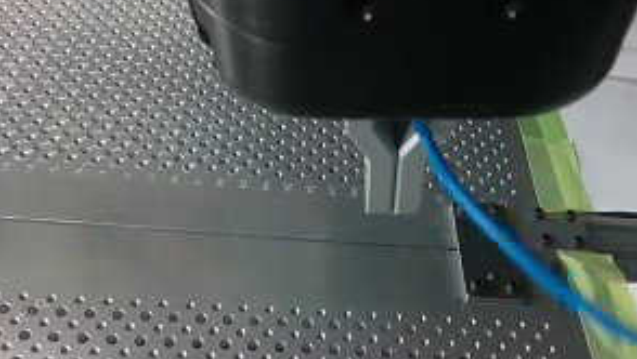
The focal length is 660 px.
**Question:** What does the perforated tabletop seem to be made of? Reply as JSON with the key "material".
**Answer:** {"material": "metal"}

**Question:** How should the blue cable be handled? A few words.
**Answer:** Gently, without snagging or kinking it

**Question:** Can you tell if the spot at pixel (241, 284) is closer to the camera than the spot at pixel (516, 145)?
**Answer:** Yes

**Question:** The spot at pixel (334, 351) and the spot at pixel (274, 213): how much farther off is the second one? Report lengths in inches.
**Answer:** 3.0 inches

**Question:** Is the green tape @ (553, 156) in excess of 50 inches from the lens?
**Answer:** No

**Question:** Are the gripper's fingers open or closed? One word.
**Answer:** Closed

**Question:** The green tape @ (553, 156) is how far from the spot at pixel (89, 267)? Report lengths in inches.
**Answer:** 17.4 inches

